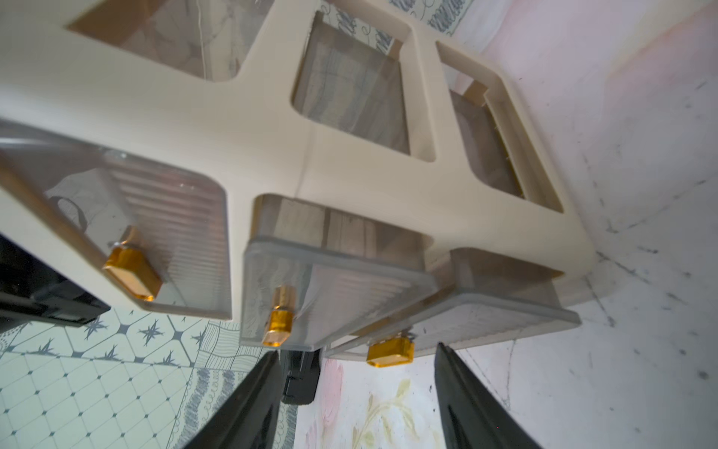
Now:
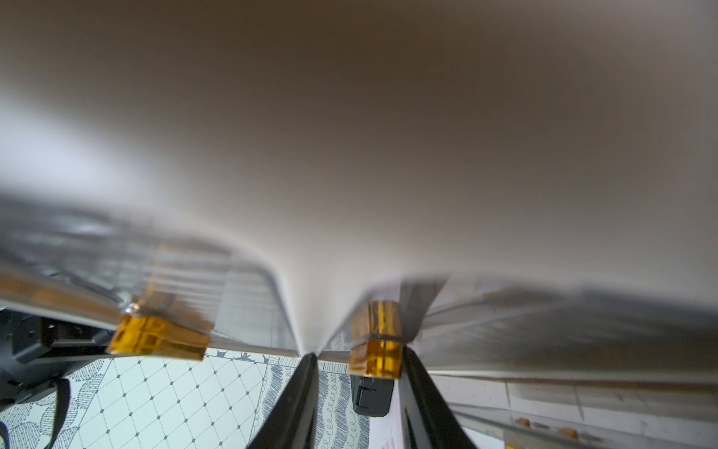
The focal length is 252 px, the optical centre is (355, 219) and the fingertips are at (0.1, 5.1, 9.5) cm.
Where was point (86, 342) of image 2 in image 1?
[23, 300]
